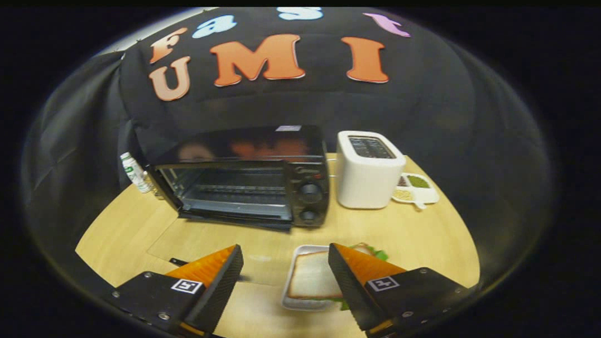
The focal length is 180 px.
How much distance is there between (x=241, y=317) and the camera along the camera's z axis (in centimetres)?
18.7

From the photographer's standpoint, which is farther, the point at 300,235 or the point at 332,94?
the point at 332,94

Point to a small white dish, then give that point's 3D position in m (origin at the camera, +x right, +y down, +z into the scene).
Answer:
[417,189], at (0.312, 0.053, 0.411)

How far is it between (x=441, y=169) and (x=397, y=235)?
69.4 centimetres

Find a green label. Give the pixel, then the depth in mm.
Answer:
(135,172), 435 mm

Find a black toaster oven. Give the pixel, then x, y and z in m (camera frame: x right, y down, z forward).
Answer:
(308, 169), at (0.012, 0.001, 0.251)

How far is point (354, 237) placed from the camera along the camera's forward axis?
33.3 centimetres

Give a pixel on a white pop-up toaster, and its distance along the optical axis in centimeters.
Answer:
(366, 172), 33.0 centimeters

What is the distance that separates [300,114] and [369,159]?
1.420ft

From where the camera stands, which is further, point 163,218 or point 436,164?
point 436,164

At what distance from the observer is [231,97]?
65.2cm

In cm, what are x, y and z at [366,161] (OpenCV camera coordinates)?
(12.3, -1.8, 32.7)

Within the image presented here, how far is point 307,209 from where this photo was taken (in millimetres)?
304

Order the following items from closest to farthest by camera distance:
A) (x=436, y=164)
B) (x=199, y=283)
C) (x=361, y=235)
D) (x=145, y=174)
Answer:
1. (x=199, y=283)
2. (x=361, y=235)
3. (x=145, y=174)
4. (x=436, y=164)

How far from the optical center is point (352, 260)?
104 millimetres

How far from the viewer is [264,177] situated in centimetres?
46.6

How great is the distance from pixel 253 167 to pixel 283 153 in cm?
5.0

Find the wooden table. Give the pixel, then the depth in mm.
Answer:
[426, 239], 296 mm

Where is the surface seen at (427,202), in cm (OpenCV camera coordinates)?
(32.0, 8.6, 37.1)

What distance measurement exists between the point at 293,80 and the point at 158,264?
762 millimetres

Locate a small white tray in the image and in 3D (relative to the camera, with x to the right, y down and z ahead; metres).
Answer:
(304, 304), at (0.012, 0.242, 0.210)

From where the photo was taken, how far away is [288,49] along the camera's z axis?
51.9cm

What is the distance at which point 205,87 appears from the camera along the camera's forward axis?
2.048 feet
